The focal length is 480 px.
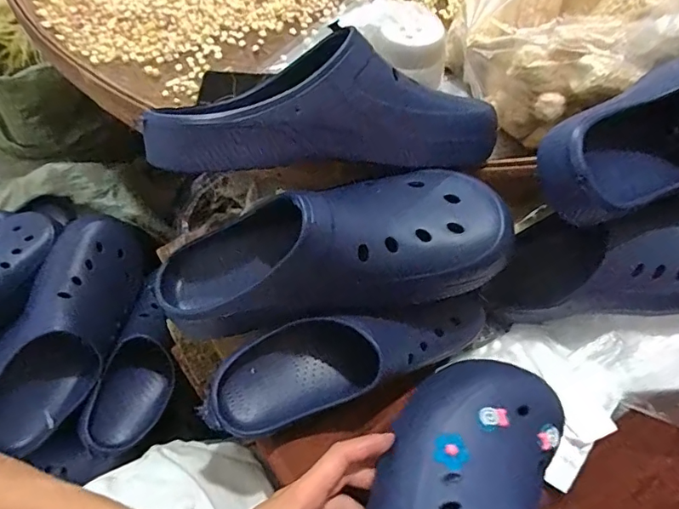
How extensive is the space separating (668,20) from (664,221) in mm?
202

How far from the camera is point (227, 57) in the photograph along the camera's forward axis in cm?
63.8

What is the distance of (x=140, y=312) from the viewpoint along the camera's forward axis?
64.4 centimetres

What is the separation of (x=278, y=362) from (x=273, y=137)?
0.677 feet

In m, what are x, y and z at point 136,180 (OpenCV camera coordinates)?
(-0.486, -0.178, 1.154)

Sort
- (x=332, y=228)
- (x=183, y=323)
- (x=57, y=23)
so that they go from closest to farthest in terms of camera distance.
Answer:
(x=332, y=228)
(x=183, y=323)
(x=57, y=23)

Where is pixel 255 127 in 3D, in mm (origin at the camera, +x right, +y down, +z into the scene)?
(-63, -95, 361)

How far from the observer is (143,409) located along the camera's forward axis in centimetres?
63.2

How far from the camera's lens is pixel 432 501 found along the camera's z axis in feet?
1.053

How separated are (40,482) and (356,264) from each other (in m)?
0.272

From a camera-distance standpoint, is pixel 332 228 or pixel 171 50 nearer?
pixel 332 228

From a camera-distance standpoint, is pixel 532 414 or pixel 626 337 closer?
pixel 532 414

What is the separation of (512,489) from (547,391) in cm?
9.6

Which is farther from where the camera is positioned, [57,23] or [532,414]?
[57,23]

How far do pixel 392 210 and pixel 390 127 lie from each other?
7.2 centimetres

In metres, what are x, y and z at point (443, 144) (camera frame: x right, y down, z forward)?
(0.090, -0.096, 0.418)

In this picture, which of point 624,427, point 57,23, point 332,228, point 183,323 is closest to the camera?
point 332,228

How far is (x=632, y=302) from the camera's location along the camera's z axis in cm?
42.7

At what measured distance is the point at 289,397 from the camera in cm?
43.4

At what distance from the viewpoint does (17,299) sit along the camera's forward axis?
59.7 cm

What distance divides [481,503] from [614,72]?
384mm

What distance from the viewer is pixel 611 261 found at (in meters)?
0.410

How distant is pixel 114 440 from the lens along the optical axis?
1.989ft
